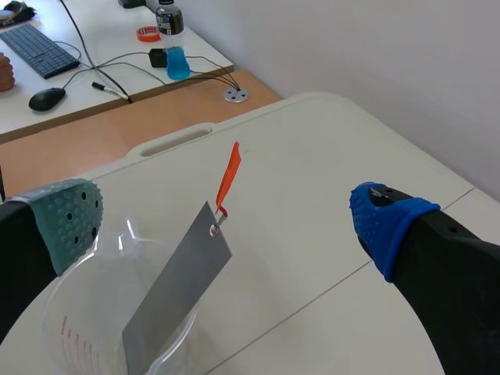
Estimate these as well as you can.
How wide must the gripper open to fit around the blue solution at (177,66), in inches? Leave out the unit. 2.2
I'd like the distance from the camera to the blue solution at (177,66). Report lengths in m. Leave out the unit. 0.886
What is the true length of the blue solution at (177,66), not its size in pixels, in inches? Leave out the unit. 3.5
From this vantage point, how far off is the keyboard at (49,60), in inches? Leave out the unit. 36.8
